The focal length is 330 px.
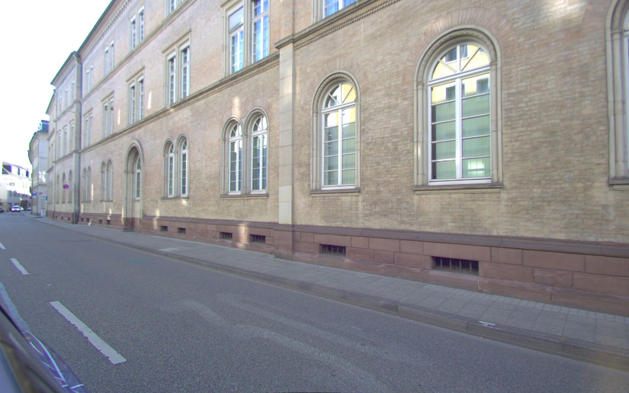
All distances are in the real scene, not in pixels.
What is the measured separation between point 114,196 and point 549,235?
22.7m

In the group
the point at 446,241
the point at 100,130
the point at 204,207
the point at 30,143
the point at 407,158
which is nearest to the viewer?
the point at 446,241

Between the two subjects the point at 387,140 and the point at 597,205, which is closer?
the point at 597,205

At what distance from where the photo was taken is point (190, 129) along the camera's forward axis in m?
13.8

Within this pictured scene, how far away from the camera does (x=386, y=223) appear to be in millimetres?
6915

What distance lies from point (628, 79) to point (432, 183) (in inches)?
120

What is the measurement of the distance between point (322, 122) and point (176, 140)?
8839 mm

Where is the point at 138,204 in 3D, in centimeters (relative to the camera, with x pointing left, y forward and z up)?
(1007, 1917, -52)

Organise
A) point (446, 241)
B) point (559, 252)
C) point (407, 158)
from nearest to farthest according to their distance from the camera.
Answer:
point (559, 252) < point (446, 241) < point (407, 158)

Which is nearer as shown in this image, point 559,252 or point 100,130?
point 559,252

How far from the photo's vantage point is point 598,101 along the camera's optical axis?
15.2 ft

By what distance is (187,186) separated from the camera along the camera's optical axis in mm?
14471

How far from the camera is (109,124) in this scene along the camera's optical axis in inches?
881

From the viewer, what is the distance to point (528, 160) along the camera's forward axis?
517 centimetres

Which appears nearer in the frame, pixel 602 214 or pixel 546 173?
pixel 602 214

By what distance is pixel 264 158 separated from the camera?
1089 cm

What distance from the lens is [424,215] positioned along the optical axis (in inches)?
249

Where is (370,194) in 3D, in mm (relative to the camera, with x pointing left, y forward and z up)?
(-1336, 7189, 17)

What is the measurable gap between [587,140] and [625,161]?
1.70ft

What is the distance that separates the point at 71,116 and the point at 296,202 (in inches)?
1180

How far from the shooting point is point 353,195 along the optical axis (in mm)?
7499

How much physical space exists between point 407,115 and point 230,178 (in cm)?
739

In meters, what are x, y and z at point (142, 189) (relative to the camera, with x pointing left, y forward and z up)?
(8.88, 17.39, 0.33)
